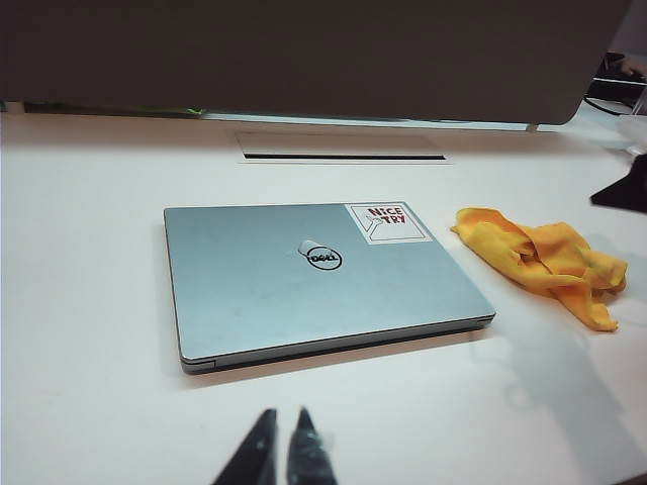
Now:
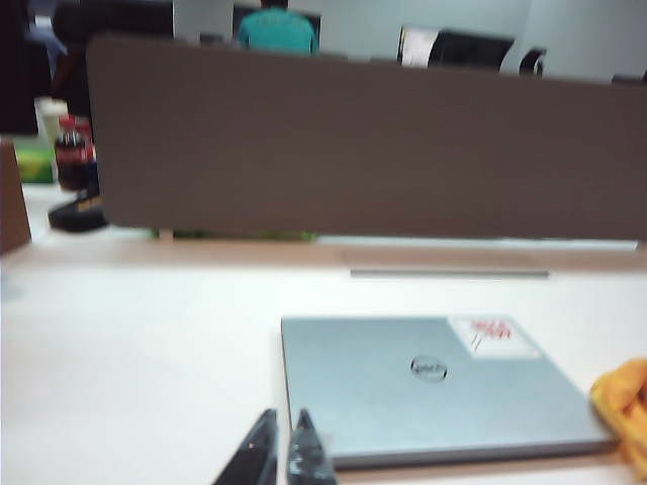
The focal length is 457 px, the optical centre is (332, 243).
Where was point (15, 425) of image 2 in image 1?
out of view
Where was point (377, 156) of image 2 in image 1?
[271, 17]
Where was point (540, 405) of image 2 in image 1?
[428, 288]
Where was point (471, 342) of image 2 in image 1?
[367, 229]
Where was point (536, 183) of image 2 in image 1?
[438, 60]
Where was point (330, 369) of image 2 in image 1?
[220, 264]
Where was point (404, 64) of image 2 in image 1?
out of view
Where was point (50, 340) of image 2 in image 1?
out of view
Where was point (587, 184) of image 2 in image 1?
[487, 63]
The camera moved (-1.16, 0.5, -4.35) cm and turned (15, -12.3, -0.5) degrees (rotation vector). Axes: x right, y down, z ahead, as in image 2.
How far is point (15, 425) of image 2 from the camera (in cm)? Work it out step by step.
In image 1: out of view, so can't triangulate
Depth by eye: about 41.9 cm
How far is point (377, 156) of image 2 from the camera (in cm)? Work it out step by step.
In image 1: (271, 17)
Lens distortion: small
Without the rotation = (271, 17) rotated by (-15, 12.3, 0.5) degrees = (372, 153)
Parallax in x = 372 - 377 = -5 px, too small to triangulate
Depth by eye: about 82.0 cm
